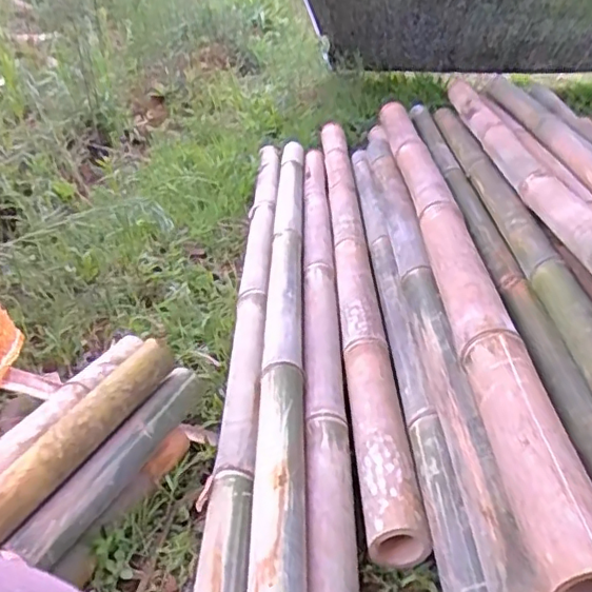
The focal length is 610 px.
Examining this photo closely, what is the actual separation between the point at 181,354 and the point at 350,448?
0.415 m

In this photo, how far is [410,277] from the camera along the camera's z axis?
1197 millimetres

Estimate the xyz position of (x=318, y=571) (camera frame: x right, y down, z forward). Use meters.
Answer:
(0.026, 0.319, 0.710)

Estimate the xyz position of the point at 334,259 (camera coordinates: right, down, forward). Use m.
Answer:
(0.089, -0.085, 1.427)

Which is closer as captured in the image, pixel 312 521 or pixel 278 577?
pixel 278 577

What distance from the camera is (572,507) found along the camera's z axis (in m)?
0.565

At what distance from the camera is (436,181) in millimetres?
1402

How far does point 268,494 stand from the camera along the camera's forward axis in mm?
776

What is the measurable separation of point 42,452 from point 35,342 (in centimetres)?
52.4

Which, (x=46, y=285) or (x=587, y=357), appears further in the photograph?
(x=46, y=285)

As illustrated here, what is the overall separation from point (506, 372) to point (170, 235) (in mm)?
1113

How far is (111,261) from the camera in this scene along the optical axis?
145.1cm

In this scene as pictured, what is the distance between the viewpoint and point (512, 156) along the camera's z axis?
4.558 feet

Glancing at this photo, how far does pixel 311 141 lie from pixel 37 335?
1549 mm

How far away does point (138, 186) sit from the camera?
2024 millimetres

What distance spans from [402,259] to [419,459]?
54.5 cm

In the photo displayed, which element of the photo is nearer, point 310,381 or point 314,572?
point 314,572

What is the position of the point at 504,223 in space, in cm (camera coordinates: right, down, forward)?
(40.5, -14.1, 119.5)

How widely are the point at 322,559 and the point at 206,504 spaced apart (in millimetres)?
189

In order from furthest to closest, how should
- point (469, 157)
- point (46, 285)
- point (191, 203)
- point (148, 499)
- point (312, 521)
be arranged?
1. point (191, 203)
2. point (469, 157)
3. point (46, 285)
4. point (148, 499)
5. point (312, 521)

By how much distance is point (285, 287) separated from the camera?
48.56 inches

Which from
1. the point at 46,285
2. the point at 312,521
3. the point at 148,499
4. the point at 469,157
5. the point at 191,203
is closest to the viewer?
the point at 312,521

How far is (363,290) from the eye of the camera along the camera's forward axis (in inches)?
51.18
